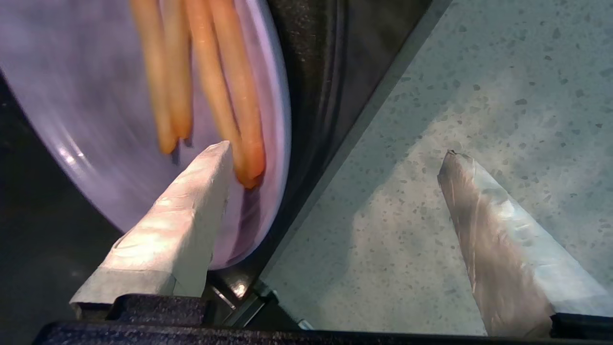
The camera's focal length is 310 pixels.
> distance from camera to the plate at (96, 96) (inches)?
7.7 inches from the camera.
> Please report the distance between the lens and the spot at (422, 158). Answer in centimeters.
Estimated at 17.3 centimeters.
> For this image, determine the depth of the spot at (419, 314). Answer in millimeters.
The depth is 222 millimeters.
